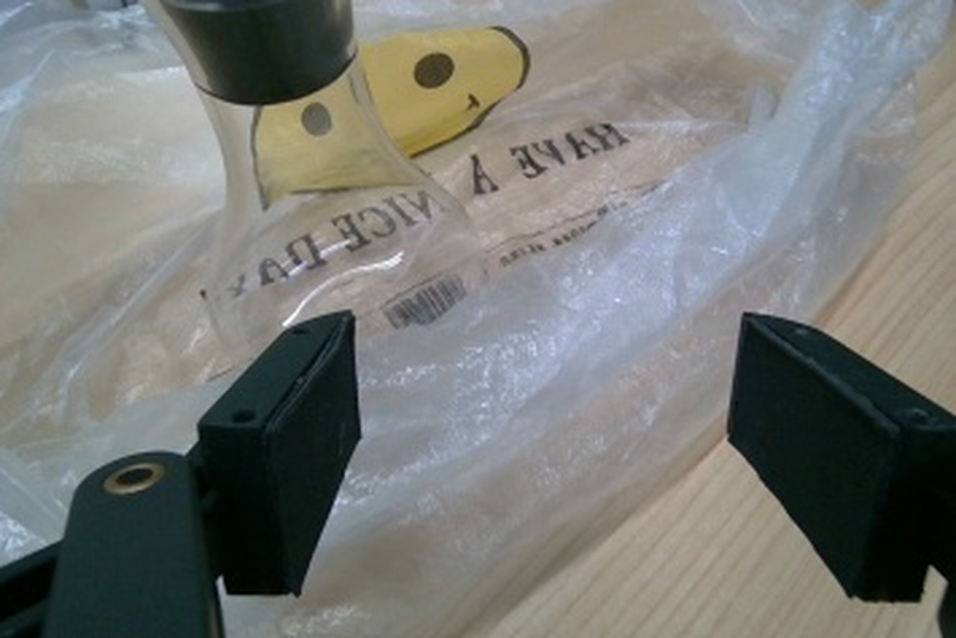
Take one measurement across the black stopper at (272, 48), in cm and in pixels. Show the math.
Actual size: about 3.2 cm
Edge pixels: (189, 48), (354, 48)
Apparent size = 354 - 189 = 165 px
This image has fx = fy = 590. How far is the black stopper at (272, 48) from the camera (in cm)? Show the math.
Distance = focal length * actual size / apparent size = 590 * 3.2 / 165 = 11.4 cm
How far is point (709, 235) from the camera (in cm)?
16.0
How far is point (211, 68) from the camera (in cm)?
11.5
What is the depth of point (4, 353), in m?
0.210
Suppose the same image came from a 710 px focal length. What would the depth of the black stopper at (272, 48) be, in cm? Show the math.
Distance = focal length * actual size / apparent size = 710 * 3.2 / 165 = 13.8 cm
